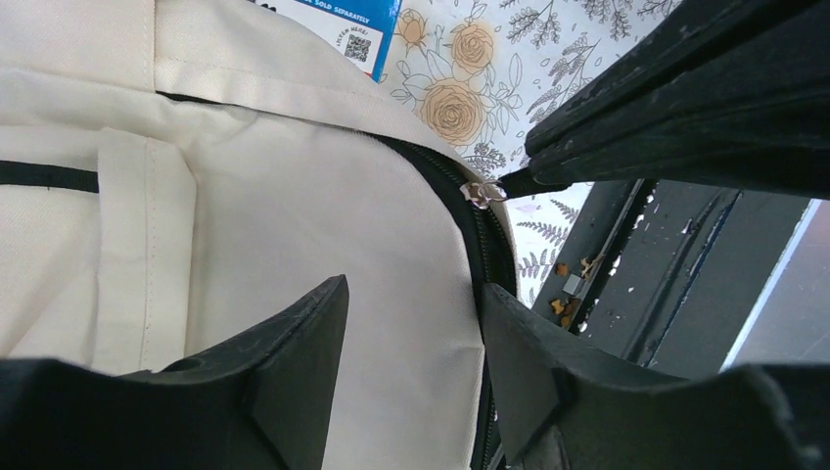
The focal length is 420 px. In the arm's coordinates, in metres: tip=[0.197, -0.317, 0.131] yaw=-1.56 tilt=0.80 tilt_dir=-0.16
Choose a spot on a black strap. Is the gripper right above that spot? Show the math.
Black strap: at (22, 173)
Going straight down, the gripper lands at: (407, 287)
Gap right in the image ~ -0.170 m
Gap up in the image ~ 0.045 m
Image right, in the arm's axes = (cos(yaw), sin(yaw)) = (cos(-1.56), sin(-1.56)) = (0.011, -1.000)
Image up, in the arm's axes = (-sin(yaw), cos(yaw)) = (1.000, 0.011)
Move = gap right * image right + gap up * image up = -0.170 * (0.011, -1.000) + 0.045 * (1.000, 0.011) = (0.043, 0.170) m
Target = tip + move = (0.197, -0.317) + (0.043, 0.170) = (0.240, -0.147) m
Distance to move = sqrt(0.043**2 + 0.170**2) = 0.175 m
Lined up (within 0.02 m)? 0.175 >= 0.02, so no
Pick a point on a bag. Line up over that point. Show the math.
Bag: at (223, 175)
Going straight down, the gripper lands at: (407, 287)
Gap right in the image ~ -0.082 m
Gap up in the image ~ 0.045 m
Image right, in the arm's axes = (cos(yaw), sin(yaw)) = (cos(-1.56), sin(-1.56)) = (0.011, -1.000)
Image up, in the arm's axes = (-sin(yaw), cos(yaw)) = (1.000, 0.011)
Move = gap right * image right + gap up * image up = -0.082 * (0.011, -1.000) + 0.045 * (1.000, 0.011) = (0.044, 0.082) m
Target = tip + move = (0.197, -0.317) + (0.044, 0.082) = (0.241, -0.235) m
Distance to move = sqrt(0.044**2 + 0.082**2) = 0.093 m
Lined up already (within 0.02 m)? 0.093 >= 0.02, so no
